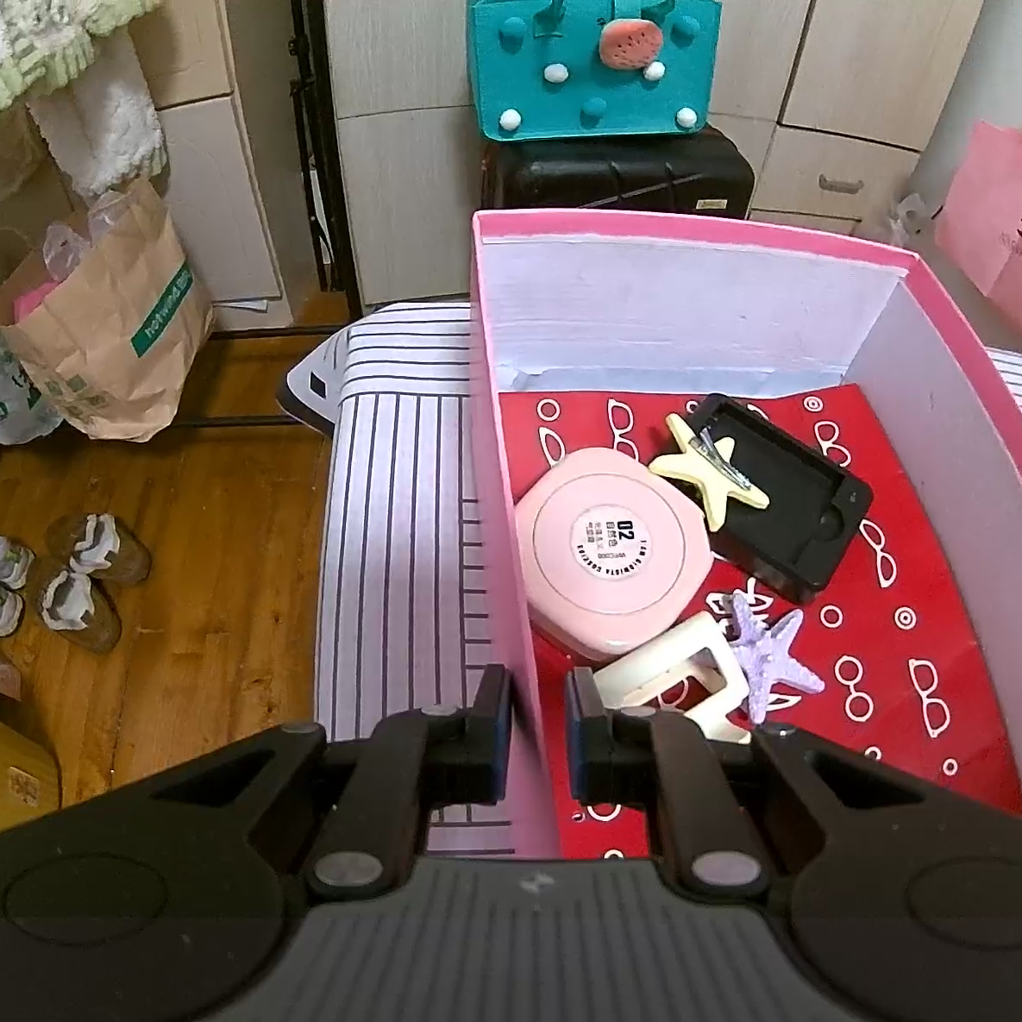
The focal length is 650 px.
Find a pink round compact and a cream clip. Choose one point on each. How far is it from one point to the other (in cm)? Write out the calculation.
Pink round compact: at (611, 557), depth ≈ 23.4 cm
Cream clip: at (672, 674), depth ≈ 21.5 cm
Difference across the image ≈ 4.4 cm
Depth difference = 23.4 − 21.5 = 1.9 cm
Total distance = √(difference across the image² + depth difference²) = √(4.4² + 1.9²) = 4.8 cm
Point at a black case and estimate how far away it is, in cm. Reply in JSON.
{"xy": [793, 510], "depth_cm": 25.7}
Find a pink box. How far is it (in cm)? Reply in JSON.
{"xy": [698, 285], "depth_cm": 25.7}
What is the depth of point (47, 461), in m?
1.041
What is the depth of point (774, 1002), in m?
0.041
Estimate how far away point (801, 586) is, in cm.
24.1
